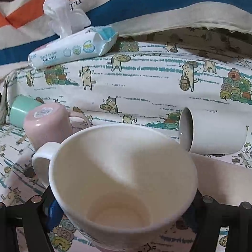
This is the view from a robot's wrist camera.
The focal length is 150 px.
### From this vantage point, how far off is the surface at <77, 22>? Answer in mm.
275 millimetres

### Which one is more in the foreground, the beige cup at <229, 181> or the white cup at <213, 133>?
the beige cup

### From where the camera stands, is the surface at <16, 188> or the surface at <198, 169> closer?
the surface at <198, 169>

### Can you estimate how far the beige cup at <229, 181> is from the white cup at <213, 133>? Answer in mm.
95 millimetres

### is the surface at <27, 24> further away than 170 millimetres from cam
yep

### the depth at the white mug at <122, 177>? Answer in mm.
126 millimetres

